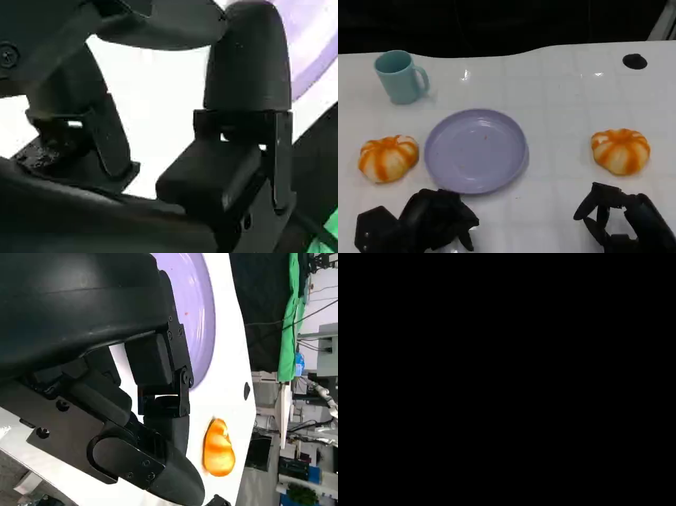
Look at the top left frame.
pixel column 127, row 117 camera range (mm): 296
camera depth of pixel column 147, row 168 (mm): 362
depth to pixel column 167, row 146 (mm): 363
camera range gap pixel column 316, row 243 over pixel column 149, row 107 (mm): 616
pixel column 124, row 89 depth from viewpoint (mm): 273
